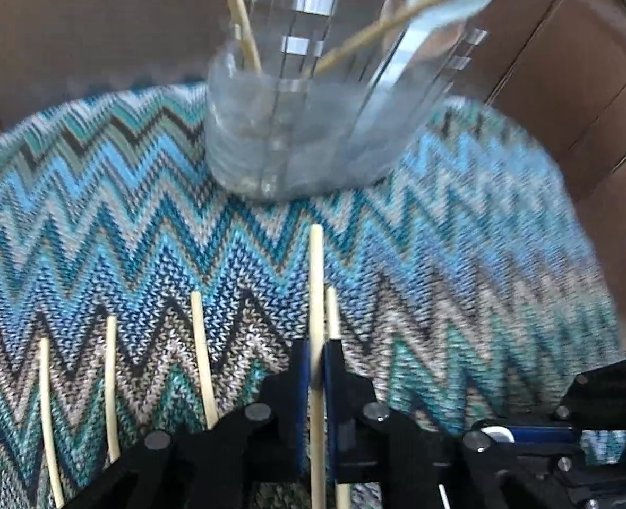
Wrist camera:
What is the depth value of the zigzag-knit tablecloth seen at (455, 288)? Report lengths in mm.
=> Roughly 205 millimetres from the viewpoint.
What depth does the camera see point (456, 226) at? Report lengths in mm.
=> 230 millimetres, roughly.
Depth to point (117, 431), please. Report lengths in mm.
=> About 122 millimetres from the camera.
